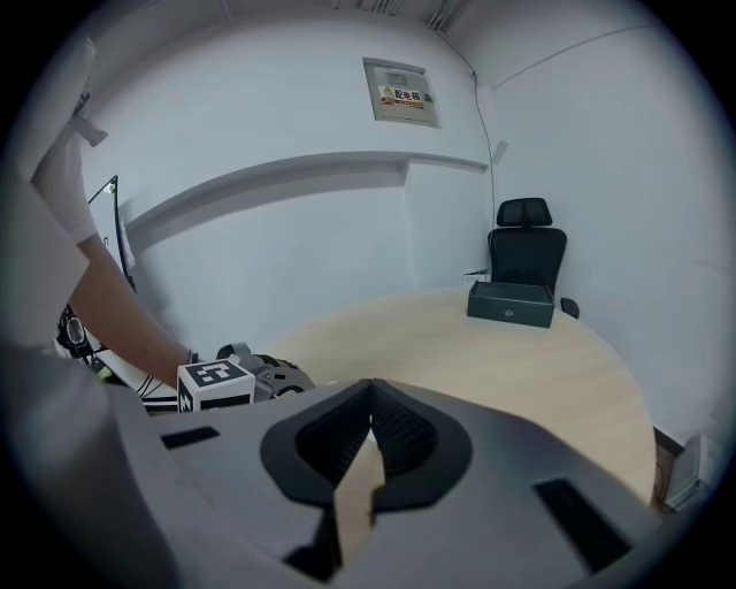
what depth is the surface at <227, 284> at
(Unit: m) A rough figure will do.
Relative to the camera, the surface at <227, 284> sits at a depth of 0.87m.
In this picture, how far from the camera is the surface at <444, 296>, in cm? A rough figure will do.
Relative to the camera, the surface at <444, 296> sits at a depth of 68cm.
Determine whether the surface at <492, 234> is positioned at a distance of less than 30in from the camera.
no
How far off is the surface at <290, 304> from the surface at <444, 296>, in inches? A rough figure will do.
Taking depth into account, the surface at <444, 296> and the surface at <290, 304> are 34in apart.
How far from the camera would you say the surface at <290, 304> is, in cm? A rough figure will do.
Along the camera's viewing axis, the surface at <290, 304> is 100cm out.
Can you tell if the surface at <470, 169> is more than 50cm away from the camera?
yes
